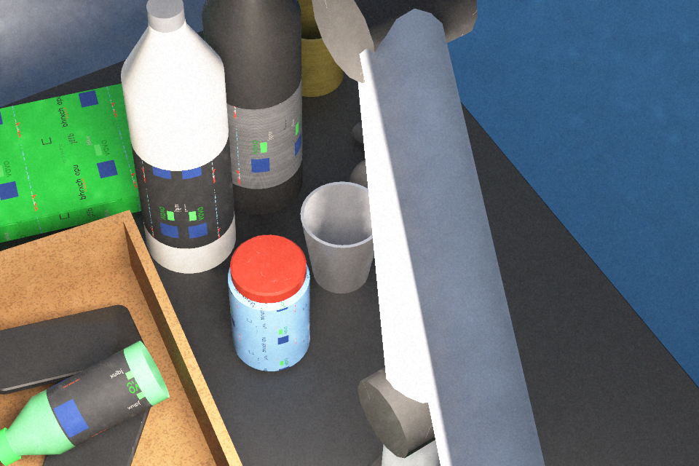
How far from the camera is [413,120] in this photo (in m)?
0.751

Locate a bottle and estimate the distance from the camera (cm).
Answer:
[180, 142], 120.3 cm

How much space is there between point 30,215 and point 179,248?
0.519ft

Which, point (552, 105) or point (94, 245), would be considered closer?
point (94, 245)

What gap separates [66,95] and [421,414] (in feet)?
2.033

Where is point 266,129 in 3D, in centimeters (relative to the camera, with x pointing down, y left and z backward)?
(-9.6, 7.7, -130.3)

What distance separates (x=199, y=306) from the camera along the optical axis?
1.333m

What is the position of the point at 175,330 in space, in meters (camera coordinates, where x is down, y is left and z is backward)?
(0.085, 0.152, -1.227)

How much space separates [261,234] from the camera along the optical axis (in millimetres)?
1387

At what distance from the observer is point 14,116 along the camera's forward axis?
1441mm

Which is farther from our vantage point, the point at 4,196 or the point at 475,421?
the point at 4,196

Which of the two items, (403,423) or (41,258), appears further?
(41,258)

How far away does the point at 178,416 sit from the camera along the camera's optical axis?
4.125ft

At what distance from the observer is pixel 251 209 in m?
1.396

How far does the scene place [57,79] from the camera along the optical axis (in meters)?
1.808

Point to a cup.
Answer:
[340, 226]

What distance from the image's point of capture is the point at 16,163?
1403mm

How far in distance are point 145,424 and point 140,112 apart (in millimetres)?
281

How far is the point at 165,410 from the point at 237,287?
5.63 inches
